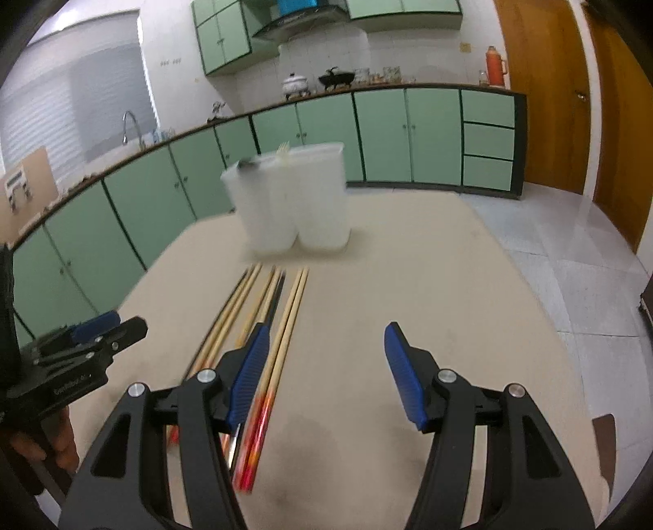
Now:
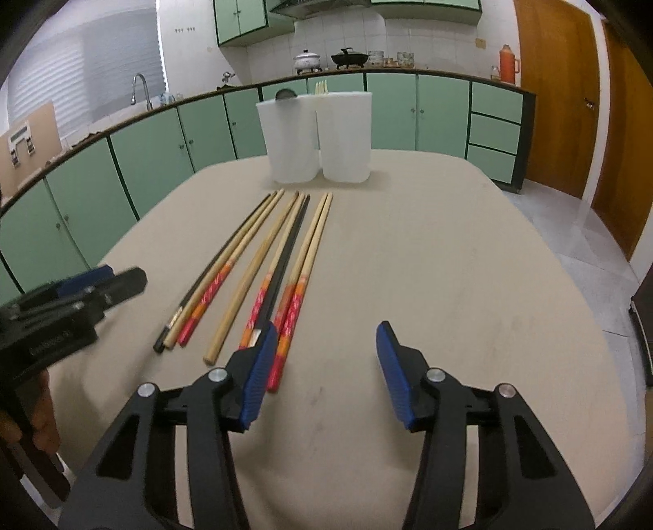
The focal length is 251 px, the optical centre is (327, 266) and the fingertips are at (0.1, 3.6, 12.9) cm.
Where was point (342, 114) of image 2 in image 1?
[311, 180]
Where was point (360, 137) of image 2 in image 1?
[333, 202]
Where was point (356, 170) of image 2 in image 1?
[333, 234]
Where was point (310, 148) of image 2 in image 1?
[284, 215]
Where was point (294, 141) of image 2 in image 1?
[266, 211]
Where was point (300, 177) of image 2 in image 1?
[279, 244]
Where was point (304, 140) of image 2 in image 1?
[276, 207]
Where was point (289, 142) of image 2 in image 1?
[262, 211]
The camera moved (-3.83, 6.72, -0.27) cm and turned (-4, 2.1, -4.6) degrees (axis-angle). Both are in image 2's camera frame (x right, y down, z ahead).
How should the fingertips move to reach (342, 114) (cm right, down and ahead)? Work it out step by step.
Same point in image 1: (311, 180)
Lens distortion: too large to triangulate
Depth by eye ≈ 26.2 cm
Right of the camera ≈ 1.8 cm
Down from the camera ≈ -18.4 cm
Offset = (right, down, depth) − fingertips = (1.8, -18.4, 26.2) − (0.1, 3.6, 12.9) = (1.7, -22.0, 13.3) cm
Between the fingers? no
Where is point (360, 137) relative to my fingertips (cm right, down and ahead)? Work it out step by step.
Same point in image 1: (333, 202)
Lens distortion: too large to triangulate
Depth by eye ≈ 28.5 cm
Right of the camera ≈ 4.1 cm
Down from the camera ≈ -16.4 cm
Offset = (right, down, depth) − fingertips = (4.1, -16.4, 28.5) − (0.1, 3.6, 12.9) = (4.0, -20.0, 15.6) cm
Between the fingers? no
